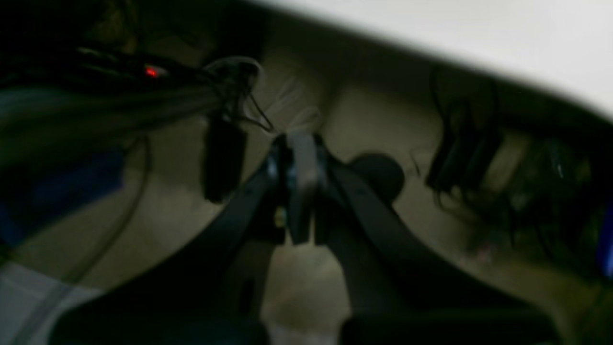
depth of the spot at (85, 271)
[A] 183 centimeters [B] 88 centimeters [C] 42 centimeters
B
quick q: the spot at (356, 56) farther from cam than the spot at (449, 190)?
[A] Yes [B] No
B
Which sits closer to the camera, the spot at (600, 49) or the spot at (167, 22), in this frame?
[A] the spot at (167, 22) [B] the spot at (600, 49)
B
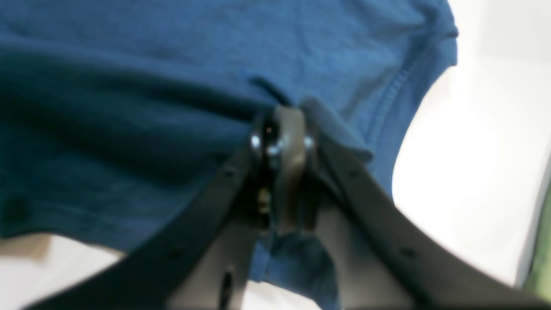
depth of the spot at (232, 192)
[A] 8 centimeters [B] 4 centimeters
A
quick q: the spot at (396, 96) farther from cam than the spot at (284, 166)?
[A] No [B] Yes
B
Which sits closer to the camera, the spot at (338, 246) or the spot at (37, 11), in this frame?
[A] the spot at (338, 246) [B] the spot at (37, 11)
A
